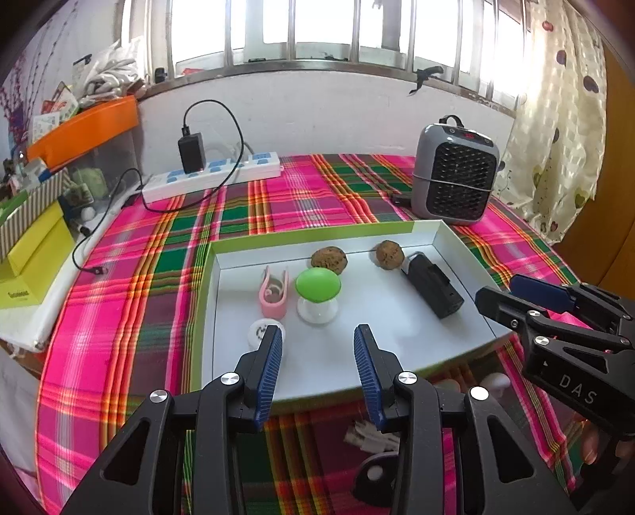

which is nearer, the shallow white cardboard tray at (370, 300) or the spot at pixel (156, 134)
The shallow white cardboard tray at (370, 300) is in front.
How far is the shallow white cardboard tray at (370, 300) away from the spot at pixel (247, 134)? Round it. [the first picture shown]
19 inches or so.
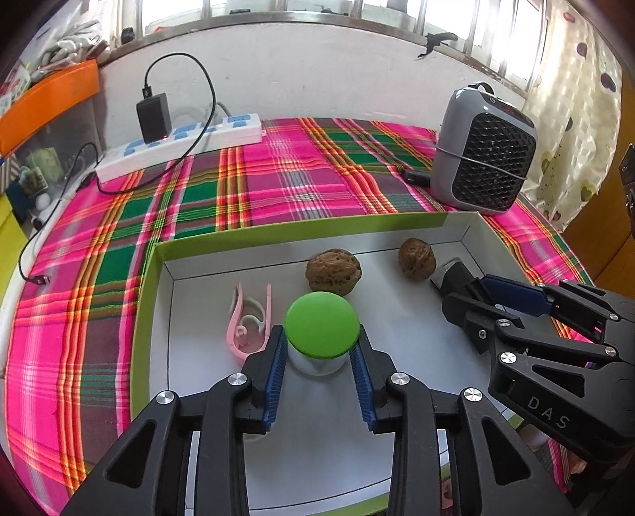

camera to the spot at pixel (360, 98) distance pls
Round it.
That's 16 inches.
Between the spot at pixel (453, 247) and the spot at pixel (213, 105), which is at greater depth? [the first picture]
The spot at pixel (213, 105), by depth.
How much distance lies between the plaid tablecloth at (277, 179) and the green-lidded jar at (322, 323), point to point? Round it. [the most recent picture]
Estimated: 7 inches.
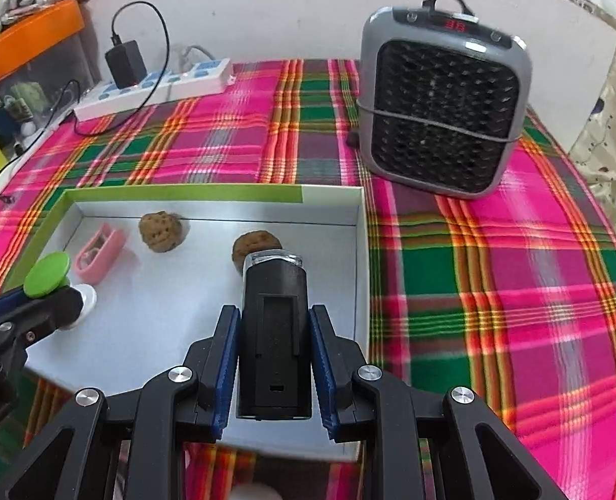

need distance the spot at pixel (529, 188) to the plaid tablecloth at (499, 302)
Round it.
~5 inches
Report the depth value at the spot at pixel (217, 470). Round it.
Approximately 5 inches.
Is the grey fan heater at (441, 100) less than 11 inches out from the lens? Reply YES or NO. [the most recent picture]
YES
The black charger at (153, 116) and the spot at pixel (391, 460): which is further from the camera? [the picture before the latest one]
The black charger at (153, 116) is the farther one.
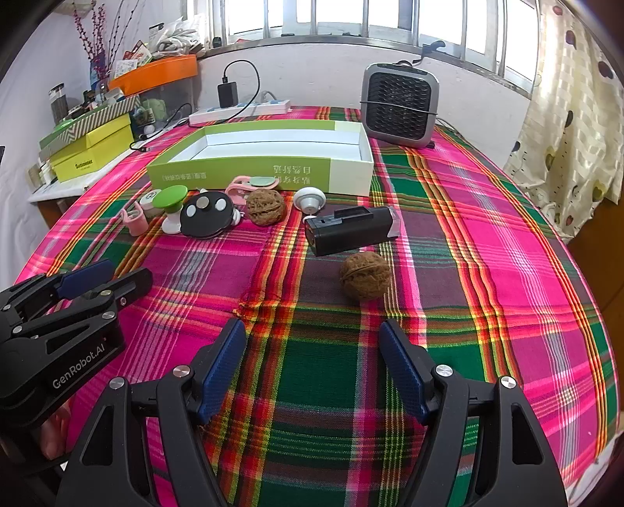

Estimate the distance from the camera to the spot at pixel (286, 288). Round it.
It's 6 inches away.
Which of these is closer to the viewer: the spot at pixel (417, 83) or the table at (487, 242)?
Closer: the table at (487, 242)
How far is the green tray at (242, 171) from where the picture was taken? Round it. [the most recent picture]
8 inches or so.
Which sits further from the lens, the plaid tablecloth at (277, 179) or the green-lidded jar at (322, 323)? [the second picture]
The farther one is the plaid tablecloth.
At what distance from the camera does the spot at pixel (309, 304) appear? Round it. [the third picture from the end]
It's about 4 inches away.
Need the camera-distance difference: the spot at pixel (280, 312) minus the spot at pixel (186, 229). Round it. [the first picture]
-4 inches, approximately.
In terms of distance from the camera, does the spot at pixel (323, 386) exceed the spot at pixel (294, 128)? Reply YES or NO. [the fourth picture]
NO
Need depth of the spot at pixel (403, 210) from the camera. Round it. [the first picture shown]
It's 13 inches away.
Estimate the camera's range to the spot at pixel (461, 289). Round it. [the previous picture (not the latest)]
The camera is 7 inches from the spot at pixel (461, 289).
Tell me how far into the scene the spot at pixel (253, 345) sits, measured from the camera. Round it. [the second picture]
4 inches, roughly.
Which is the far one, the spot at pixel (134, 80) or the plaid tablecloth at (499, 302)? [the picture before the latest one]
I'd go with the spot at pixel (134, 80).
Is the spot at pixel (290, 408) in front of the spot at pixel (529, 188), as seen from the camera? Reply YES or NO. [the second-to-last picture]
YES
